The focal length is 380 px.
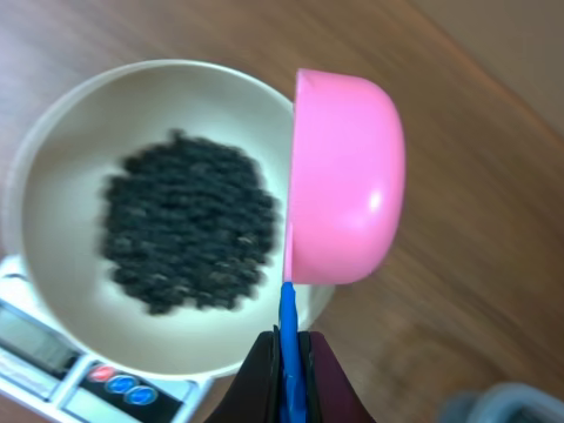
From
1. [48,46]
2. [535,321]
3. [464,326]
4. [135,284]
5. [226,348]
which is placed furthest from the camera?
[535,321]

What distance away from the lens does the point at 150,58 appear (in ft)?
1.024

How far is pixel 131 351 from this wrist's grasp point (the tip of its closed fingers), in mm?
133

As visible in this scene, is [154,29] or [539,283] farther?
[539,283]

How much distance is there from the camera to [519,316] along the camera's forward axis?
0.367 metres

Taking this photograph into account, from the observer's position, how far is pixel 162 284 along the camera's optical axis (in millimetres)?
244

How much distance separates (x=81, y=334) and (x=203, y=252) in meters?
0.087

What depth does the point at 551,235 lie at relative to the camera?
395 millimetres

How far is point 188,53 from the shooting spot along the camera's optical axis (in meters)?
0.321

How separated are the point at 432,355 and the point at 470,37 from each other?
1.084ft

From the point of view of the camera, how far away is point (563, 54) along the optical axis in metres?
0.356

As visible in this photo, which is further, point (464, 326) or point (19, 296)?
point (464, 326)

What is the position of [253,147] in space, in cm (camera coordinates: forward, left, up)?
(26.7, 2.0, 4.5)

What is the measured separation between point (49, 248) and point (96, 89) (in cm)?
8.5

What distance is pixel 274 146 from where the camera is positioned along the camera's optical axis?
0.835 feet

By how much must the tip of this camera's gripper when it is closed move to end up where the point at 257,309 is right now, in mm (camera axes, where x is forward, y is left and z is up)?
(157, 18, -30)

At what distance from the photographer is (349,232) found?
0.101 meters

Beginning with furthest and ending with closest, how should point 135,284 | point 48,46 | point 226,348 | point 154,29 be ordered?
point 154,29 → point 48,46 → point 135,284 → point 226,348

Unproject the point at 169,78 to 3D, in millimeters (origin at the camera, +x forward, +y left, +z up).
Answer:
(216, 63, 76)

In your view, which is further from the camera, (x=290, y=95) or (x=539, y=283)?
(x=539, y=283)

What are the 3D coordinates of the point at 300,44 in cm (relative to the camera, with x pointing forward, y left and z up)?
(35.2, -1.7, 15.5)

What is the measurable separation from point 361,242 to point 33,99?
0.288 m

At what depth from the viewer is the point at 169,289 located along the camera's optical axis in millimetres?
245

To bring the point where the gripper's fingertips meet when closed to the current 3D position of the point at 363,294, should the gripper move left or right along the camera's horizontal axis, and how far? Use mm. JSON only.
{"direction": "right", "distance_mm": 68}

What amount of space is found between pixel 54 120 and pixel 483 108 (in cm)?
39.3

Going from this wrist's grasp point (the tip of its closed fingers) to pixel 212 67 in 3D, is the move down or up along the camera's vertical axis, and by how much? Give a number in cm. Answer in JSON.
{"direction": "up", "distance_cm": 11.6}

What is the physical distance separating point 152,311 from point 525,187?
385mm
